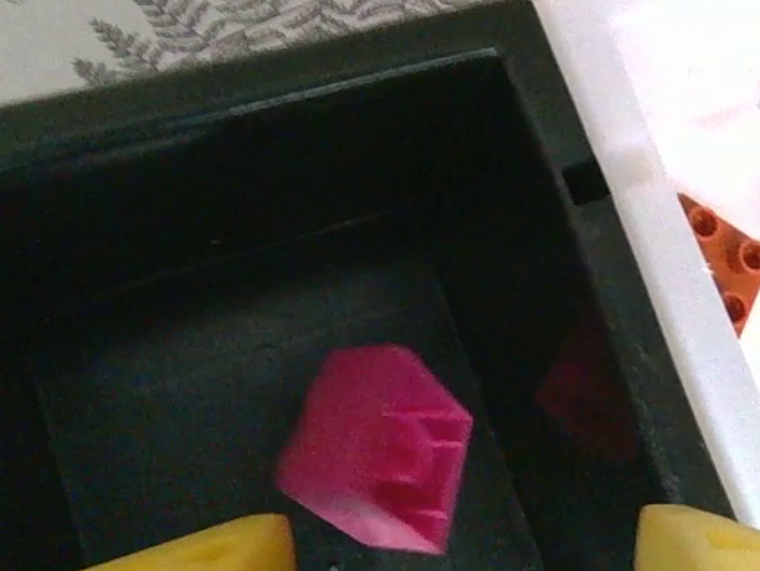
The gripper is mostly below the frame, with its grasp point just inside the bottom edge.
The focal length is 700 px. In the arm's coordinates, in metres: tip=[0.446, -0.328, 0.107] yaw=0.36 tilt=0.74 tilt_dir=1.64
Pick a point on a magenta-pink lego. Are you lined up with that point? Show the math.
Magenta-pink lego: at (371, 458)
Spot straight below the gripper: (412, 525)
Gap right in the picture: about -0.007 m
Gap up in the picture: about 0.012 m
Picture right, in the arm's axes = (cos(yaw), sin(yaw)) = (cos(0.36), sin(0.36)) = (0.936, 0.352)
Picture up, in the arm's axes = (-sin(yaw), cos(yaw)) = (-0.352, 0.936)
Move = gap right * picture right + gap up * picture up = -0.007 * (0.936, 0.352) + 0.012 * (-0.352, 0.936) = (-0.011, 0.009) m
Target = tip + move = (0.446, -0.328) + (-0.011, 0.009) = (0.435, -0.319) m
Length of the move = sqrt((-0.011)^2 + 0.009^2) = 0.014 m
Lined up (within 0.02 m)? 0.014 < 0.02, so yes
